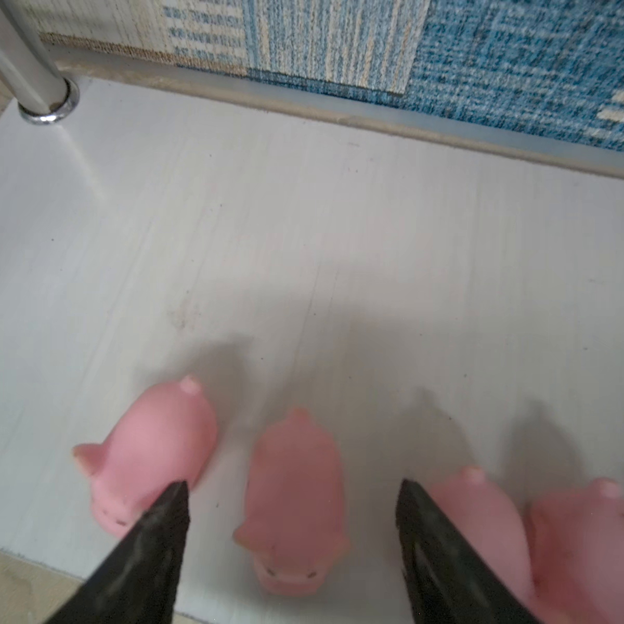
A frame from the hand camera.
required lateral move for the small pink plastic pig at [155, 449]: Left
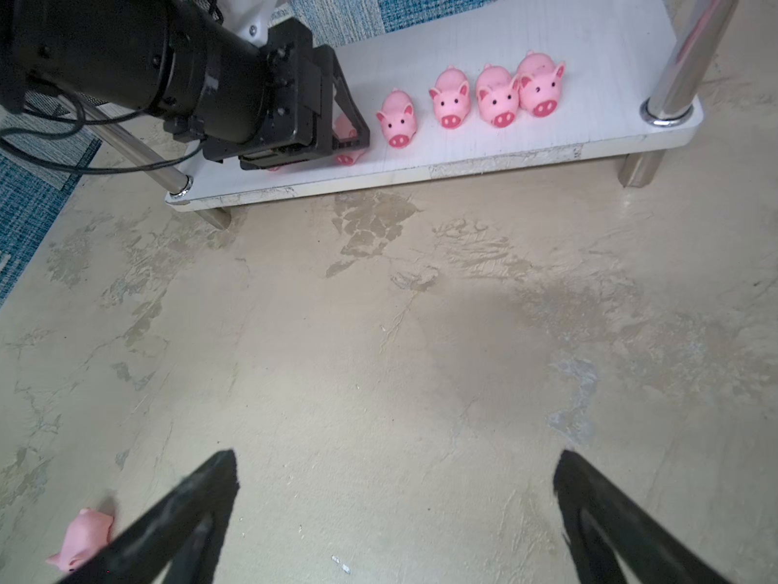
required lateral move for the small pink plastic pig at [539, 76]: Right
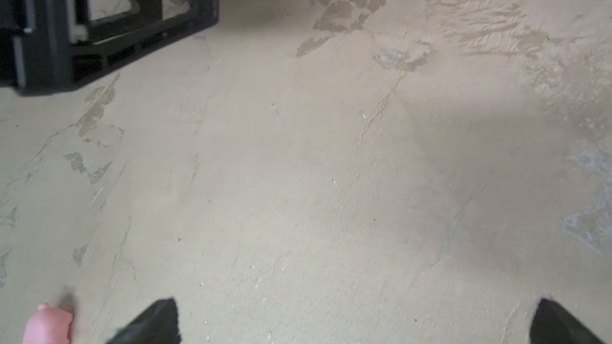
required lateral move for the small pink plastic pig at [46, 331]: Left
